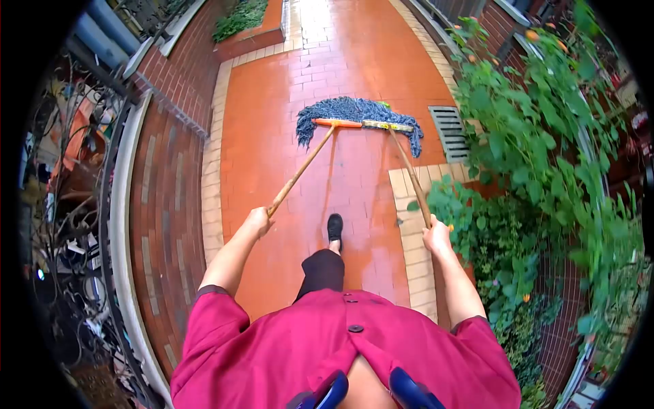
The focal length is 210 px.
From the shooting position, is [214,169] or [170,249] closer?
[170,249]

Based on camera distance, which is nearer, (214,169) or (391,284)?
(391,284)

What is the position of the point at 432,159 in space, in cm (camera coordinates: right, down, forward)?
(68.1, -35.9, 139.3)

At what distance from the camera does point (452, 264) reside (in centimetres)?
40.6

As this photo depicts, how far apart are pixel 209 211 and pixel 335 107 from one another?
1.234 m

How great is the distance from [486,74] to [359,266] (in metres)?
1.188

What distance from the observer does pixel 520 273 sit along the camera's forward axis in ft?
1.806

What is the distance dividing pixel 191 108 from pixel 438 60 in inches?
93.03

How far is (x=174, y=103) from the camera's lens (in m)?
0.983

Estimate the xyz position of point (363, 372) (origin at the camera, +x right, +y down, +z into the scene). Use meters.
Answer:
(0.027, 0.179, 0.177)

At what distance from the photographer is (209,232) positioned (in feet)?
4.400

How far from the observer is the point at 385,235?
1.311 metres

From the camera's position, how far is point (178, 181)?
1.138 metres

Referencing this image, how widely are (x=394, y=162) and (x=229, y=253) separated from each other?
1.282 m

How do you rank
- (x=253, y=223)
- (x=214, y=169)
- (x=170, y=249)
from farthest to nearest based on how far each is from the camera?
1. (x=214, y=169)
2. (x=170, y=249)
3. (x=253, y=223)

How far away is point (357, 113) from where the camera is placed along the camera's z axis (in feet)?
4.689

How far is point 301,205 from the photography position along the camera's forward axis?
1338 mm

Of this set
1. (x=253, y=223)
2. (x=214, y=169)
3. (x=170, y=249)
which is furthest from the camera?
(x=214, y=169)

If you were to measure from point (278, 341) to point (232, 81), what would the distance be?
7.165 feet

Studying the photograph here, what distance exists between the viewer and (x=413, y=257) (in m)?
1.324

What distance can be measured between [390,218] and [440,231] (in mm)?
839

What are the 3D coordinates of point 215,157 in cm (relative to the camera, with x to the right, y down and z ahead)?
(-99.6, -41.3, 145.5)
